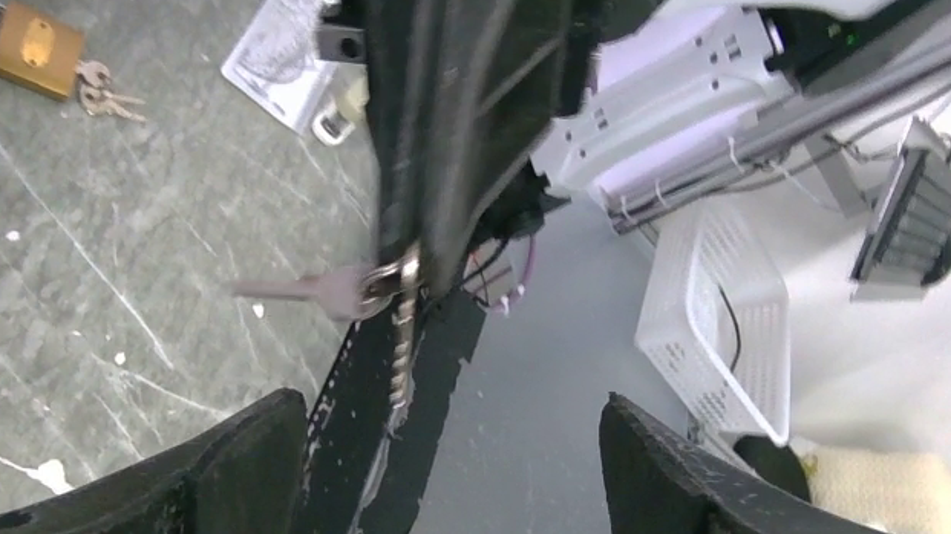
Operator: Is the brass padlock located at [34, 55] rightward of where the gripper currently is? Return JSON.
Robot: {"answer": false}
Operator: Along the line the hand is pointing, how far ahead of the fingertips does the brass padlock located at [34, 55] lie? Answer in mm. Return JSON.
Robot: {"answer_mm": 322}
